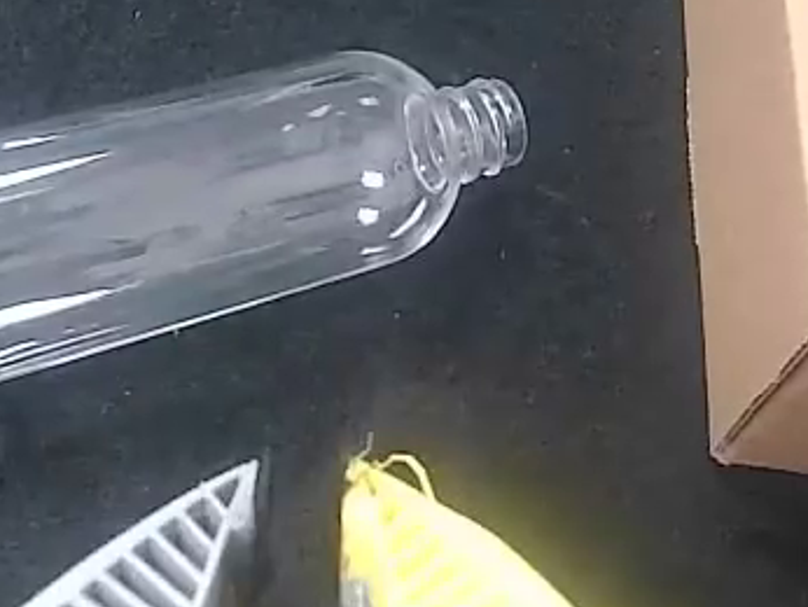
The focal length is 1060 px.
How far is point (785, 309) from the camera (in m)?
0.184
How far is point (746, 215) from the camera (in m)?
0.211
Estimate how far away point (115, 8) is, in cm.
25.5
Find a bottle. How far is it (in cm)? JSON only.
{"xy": [92, 232], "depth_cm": 18.4}
